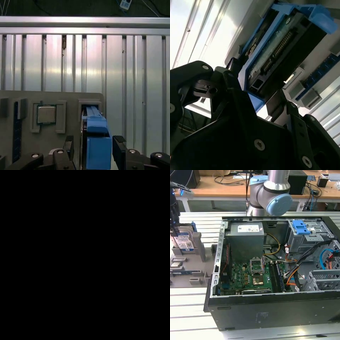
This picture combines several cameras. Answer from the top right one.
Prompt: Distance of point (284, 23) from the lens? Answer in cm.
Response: 11.3 centimeters

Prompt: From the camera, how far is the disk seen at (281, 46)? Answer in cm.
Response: 10.3 centimeters

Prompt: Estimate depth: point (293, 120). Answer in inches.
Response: 3.9 inches

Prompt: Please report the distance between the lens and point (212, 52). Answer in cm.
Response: 25.7 centimeters

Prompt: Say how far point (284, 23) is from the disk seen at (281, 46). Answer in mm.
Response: 23 millimeters

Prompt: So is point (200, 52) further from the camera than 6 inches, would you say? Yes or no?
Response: yes

